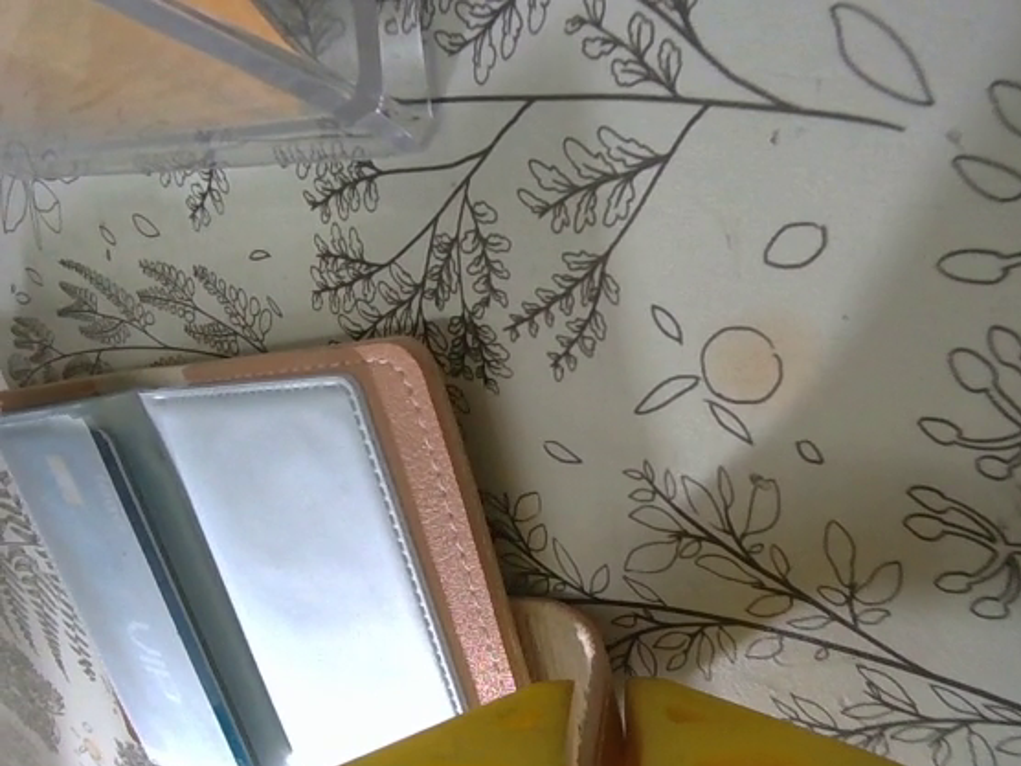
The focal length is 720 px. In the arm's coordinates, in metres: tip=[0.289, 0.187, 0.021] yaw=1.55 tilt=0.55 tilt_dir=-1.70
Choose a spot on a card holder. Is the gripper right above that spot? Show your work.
Card holder: at (300, 495)
Where the gripper would land: (604, 710)
Gap right in the image ≈ -0.052 m
Gap up in the image ≈ 0.020 m
Image right, in the arm's axes = (cos(yaw), sin(yaw)) = (cos(1.55), sin(1.55)) = (0.021, 1.000)
Image up, in the arm's axes = (-sin(yaw), cos(yaw)) = (-1.000, 0.021)
Move = gap right × image right + gap up × image up = -0.052 × (0.021, 1.000) + 0.020 × (-1.000, 0.021) = (-0.021, -0.052) m
New position = tip + move = (0.289, 0.187) + (-0.021, -0.052) = (0.268, 0.135) m
Distance to move = √((-0.021)² + (-0.052)²) = 0.056 m
Lined up (within 0.02 m)? 0.056 ≥ 0.02, so no
